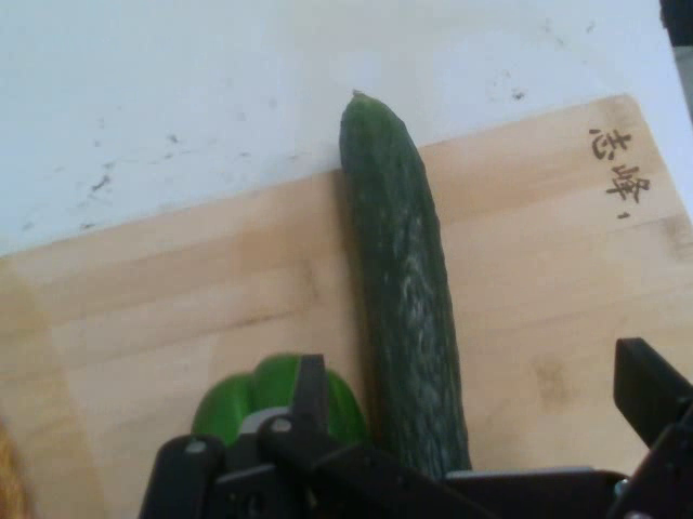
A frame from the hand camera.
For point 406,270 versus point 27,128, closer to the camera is point 406,270.
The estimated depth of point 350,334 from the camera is 312 mm.
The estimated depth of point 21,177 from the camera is 383 mm.
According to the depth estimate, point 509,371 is 304 mm from the camera.
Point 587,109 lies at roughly 341 mm from the camera.
